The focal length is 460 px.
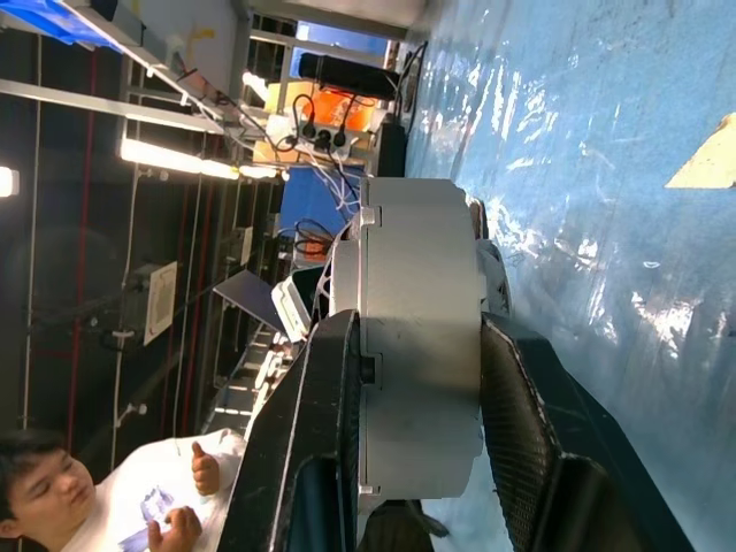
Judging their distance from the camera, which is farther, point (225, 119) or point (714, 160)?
point (225, 119)

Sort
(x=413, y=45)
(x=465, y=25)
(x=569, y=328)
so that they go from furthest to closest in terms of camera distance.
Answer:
(x=413, y=45)
(x=465, y=25)
(x=569, y=328)

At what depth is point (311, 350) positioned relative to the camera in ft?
0.253

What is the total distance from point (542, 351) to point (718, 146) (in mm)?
112

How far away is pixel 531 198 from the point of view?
26.0 centimetres

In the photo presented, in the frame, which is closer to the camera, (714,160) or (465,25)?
(714,160)

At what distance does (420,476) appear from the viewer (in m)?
0.101

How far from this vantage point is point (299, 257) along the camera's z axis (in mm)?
870

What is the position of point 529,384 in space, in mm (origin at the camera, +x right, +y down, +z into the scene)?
(26, 16, 69)

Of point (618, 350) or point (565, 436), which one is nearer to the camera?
point (565, 436)

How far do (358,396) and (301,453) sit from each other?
2.5cm

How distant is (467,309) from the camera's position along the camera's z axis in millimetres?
91

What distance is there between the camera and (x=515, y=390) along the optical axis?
0.072 metres

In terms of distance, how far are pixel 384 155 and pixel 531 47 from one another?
0.520 metres

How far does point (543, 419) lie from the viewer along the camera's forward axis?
0.209ft

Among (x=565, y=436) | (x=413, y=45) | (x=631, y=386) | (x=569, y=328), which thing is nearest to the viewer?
(x=565, y=436)

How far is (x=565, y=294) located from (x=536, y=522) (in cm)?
16.0

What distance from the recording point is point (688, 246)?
0.140 metres

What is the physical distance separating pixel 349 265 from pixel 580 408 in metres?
0.059

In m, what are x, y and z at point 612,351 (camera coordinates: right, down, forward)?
(0.093, 0.027, 0.167)

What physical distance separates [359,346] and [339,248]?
0.099 feet

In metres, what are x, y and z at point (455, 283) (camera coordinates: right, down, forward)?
(0.019, 0.001, 0.092)

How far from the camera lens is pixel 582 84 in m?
0.226
